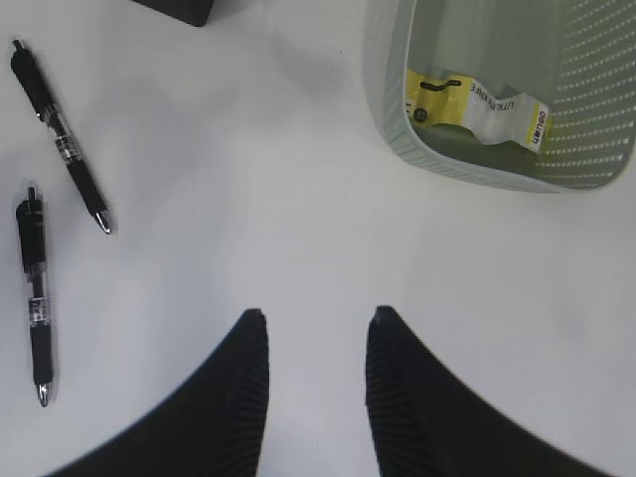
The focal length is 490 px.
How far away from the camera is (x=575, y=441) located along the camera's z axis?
1.242ft

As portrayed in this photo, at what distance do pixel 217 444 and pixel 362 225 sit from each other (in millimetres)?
305

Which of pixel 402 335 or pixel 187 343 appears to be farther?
pixel 187 343

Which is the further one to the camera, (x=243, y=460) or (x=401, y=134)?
(x=401, y=134)

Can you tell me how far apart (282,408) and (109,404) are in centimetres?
11.9

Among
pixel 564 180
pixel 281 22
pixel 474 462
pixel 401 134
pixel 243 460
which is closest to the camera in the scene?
pixel 474 462

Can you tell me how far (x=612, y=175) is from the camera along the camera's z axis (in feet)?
0.983

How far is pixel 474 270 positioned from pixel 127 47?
304mm

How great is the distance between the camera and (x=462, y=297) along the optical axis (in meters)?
0.373

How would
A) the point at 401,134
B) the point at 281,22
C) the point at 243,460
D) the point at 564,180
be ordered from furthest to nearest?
the point at 281,22, the point at 564,180, the point at 401,134, the point at 243,460

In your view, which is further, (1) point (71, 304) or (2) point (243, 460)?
(1) point (71, 304)

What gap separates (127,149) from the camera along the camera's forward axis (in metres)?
0.349

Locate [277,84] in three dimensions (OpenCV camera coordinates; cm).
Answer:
(-3.2, -10.0, 36.5)

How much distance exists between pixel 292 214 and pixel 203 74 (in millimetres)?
121

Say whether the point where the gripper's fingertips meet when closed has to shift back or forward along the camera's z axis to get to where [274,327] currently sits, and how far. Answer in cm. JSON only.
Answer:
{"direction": "forward", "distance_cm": 23.4}

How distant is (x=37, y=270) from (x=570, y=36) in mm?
428

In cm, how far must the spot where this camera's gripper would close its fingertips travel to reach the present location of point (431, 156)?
18.8

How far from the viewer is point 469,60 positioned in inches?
15.09

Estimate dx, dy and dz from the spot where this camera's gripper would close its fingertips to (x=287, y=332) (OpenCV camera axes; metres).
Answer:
(-0.022, 0.057, 0.235)

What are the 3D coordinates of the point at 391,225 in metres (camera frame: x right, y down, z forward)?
(0.054, 0.004, 0.369)

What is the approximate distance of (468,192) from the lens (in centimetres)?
37.7

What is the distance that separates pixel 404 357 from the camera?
0.091 metres

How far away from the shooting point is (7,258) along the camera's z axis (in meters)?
0.336

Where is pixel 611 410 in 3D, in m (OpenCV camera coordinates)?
(0.227, 0.149, 0.383)

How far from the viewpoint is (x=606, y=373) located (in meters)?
0.384

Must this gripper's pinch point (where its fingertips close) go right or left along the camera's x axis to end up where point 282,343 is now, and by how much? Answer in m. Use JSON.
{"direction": "left", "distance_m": 0.026}

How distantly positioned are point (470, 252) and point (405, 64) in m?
0.162
